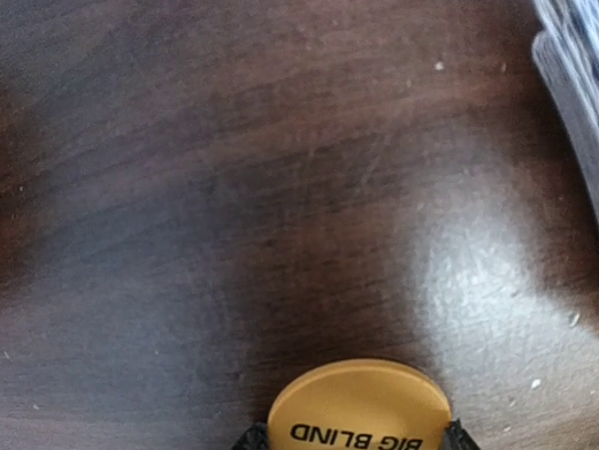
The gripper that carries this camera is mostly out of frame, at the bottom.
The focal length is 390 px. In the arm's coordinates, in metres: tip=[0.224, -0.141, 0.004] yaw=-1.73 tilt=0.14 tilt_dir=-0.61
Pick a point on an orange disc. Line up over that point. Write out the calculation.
Orange disc: at (358, 426)
Spot straight below the gripper: (356, 446)
Offset right in the picture ≈ 0.000 m
Offset up in the picture ≈ 0.011 m
Picture right, in the arm's axes = (cos(yaw), sin(yaw)) = (cos(-1.73), sin(-1.73)) = (-0.159, -0.987)
Picture up, in the arm's axes = (-sin(yaw), cos(yaw)) = (0.987, -0.159)
Move = offset right × picture right + offset up × picture up = 0.000 × (-0.159, -0.987) + 0.011 × (0.987, -0.159) = (0.011, -0.002) m
Goal = tip + move = (0.224, -0.141) + (0.011, -0.002) = (0.235, -0.143) m
Distance to move = √(0.011² + (-0.002)²) = 0.011 m
Lined up already (within 0.02 m)? 0.011 < 0.02, so yes
